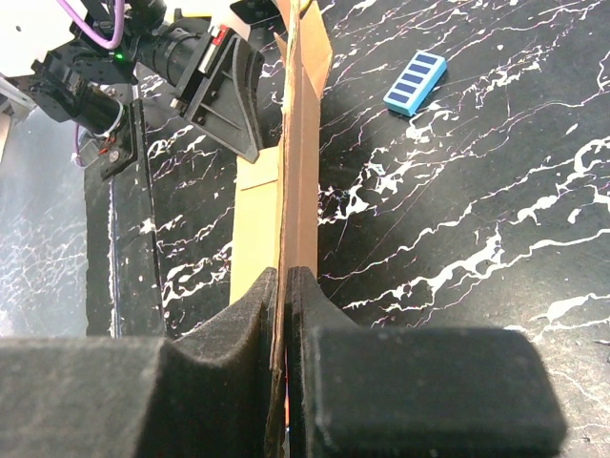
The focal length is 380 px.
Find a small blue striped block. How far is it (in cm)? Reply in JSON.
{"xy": [403, 99], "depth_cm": 33.7}
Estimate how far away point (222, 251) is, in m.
0.40
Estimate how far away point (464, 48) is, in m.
0.34
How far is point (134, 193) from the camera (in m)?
0.51
